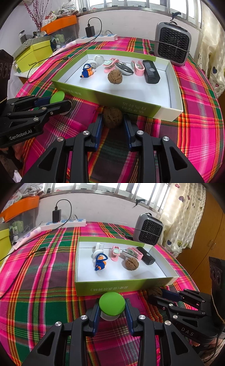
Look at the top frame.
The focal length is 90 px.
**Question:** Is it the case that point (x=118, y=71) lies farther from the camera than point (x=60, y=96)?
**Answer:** yes

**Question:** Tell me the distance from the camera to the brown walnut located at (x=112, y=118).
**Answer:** about 4.2 in

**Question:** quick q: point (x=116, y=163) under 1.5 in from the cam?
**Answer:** no

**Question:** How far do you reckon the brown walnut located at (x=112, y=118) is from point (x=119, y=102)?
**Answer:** about 1.0 in

